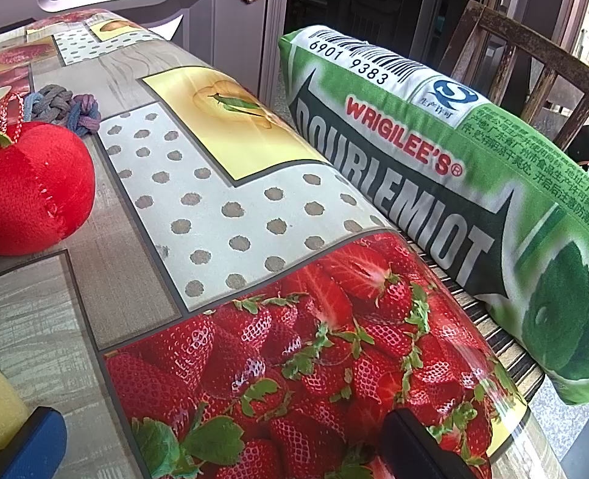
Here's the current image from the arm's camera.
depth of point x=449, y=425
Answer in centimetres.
11.4 cm
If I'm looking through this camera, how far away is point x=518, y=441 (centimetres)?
11.5 cm
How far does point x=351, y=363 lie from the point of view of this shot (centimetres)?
12.6 cm
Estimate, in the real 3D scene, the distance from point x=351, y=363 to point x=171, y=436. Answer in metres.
0.066 m
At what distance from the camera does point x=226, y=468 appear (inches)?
3.7 in
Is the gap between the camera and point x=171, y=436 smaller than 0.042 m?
No
